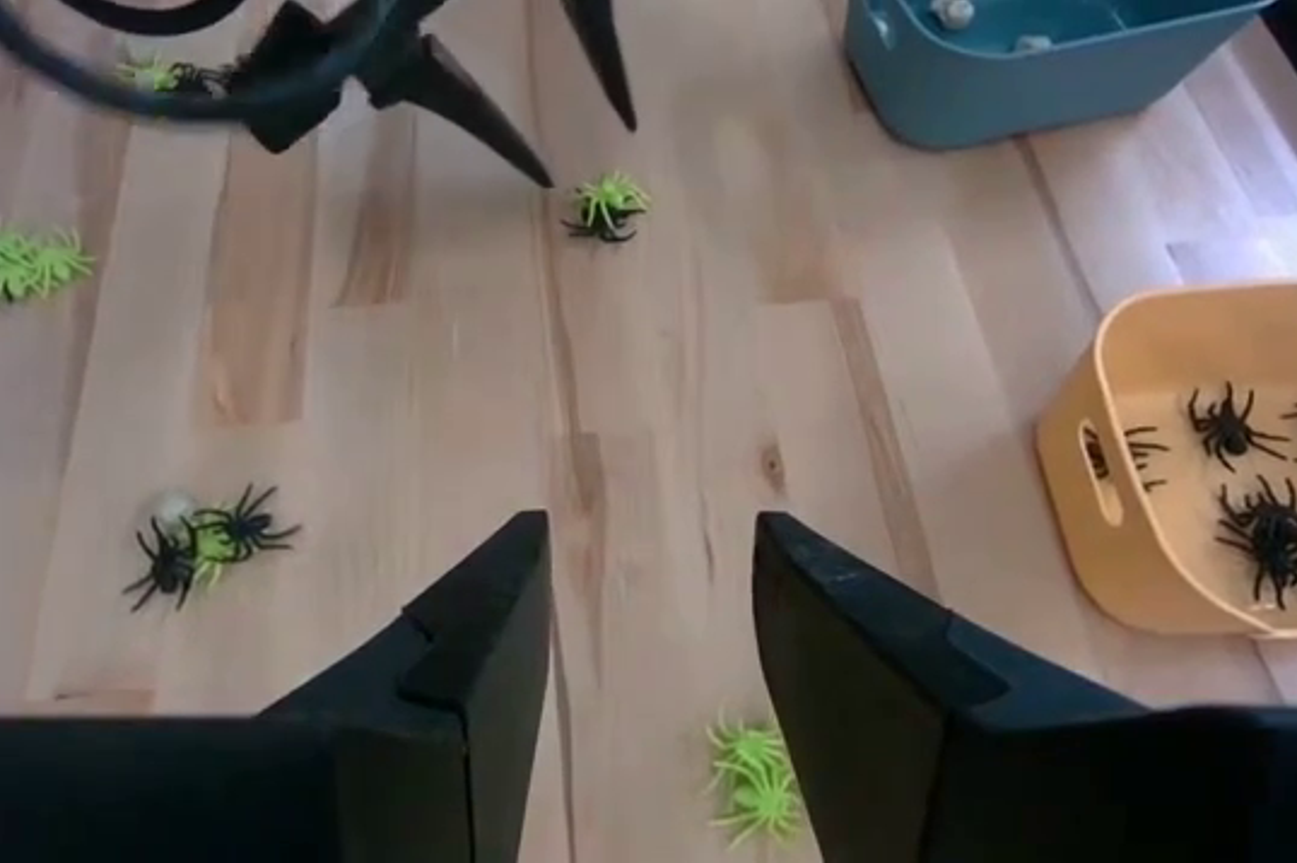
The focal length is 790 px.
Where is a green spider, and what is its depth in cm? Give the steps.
Pixel: (611, 198)
Edges: (589, 235), (627, 176)
Apparent span = sqrt((627 - 589)^2 + (235 - 176)^2) = 70 px
True span ≈ 3.1 cm
Depth = focal length * true span / apparent span = 790 * 3.1 / 70 = 35.0 cm
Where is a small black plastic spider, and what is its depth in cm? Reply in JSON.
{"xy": [1221, 427], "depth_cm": 27.8}
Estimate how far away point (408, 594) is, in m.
0.267
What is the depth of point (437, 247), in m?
0.325
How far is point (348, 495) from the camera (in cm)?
28.1
